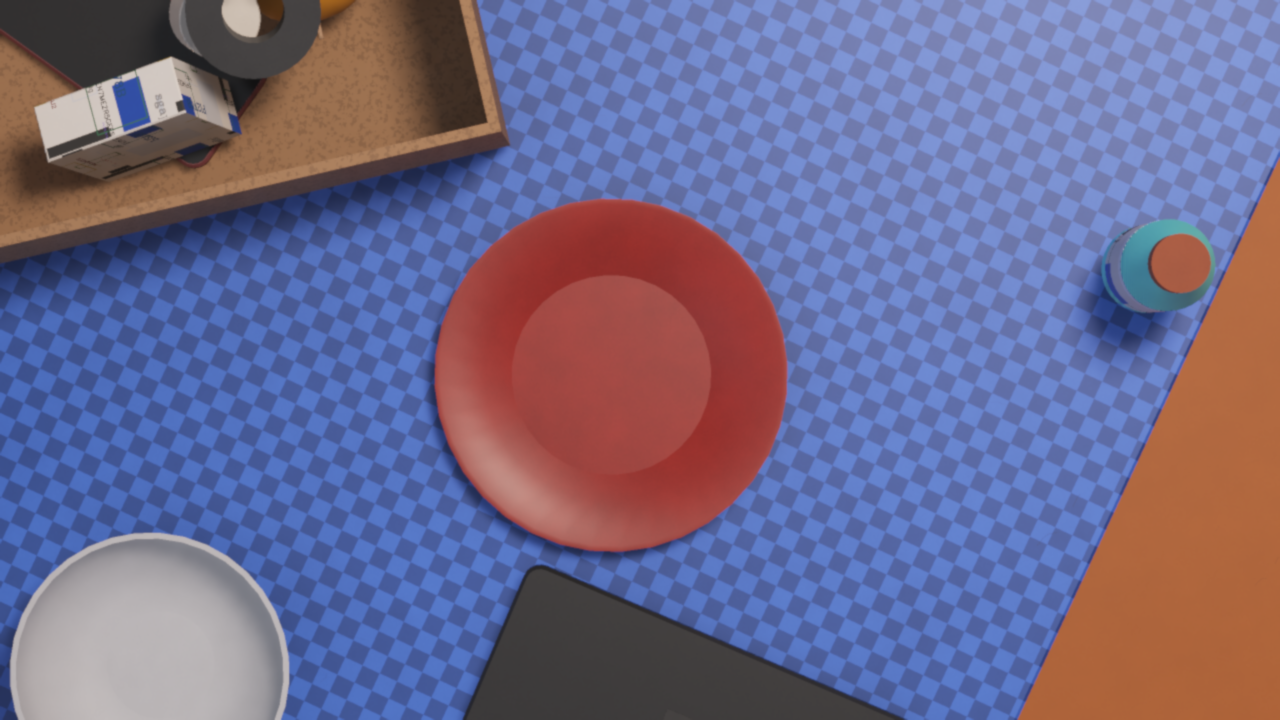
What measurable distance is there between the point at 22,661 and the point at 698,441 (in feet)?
1.242

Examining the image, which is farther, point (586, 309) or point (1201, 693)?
point (1201, 693)

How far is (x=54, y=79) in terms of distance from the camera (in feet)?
5.975

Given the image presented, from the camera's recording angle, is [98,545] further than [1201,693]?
No

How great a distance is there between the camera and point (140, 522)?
182.5cm

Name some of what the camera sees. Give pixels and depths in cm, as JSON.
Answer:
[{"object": "plate", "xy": [611, 375], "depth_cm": 182.0}]

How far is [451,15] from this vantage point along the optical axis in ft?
5.974

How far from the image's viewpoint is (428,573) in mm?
1825

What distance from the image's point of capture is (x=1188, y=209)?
1.824m

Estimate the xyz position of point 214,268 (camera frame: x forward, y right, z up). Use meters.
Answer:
(1.824, -0.230, 0.049)

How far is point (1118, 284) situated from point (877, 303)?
13.4 centimetres

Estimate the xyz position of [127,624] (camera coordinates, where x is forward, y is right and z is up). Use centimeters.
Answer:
(182.1, -27.7, -14.3)

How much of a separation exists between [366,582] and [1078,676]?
0.890m

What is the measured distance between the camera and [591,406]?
1821mm

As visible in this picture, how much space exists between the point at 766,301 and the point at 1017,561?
0.645 ft

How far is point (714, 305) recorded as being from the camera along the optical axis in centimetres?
181.5

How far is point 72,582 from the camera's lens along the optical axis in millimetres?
1800
